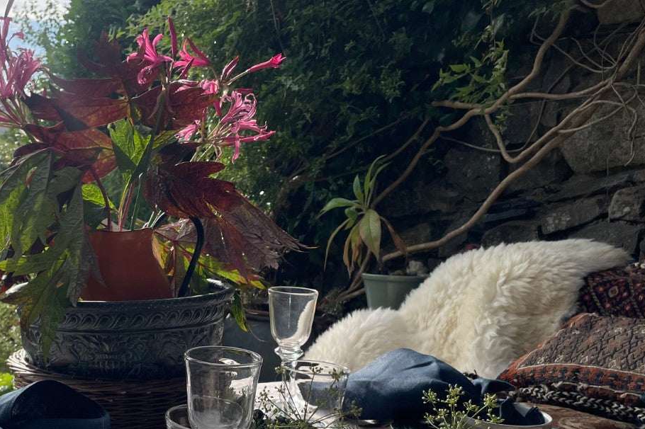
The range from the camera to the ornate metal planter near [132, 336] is 108 centimetres.
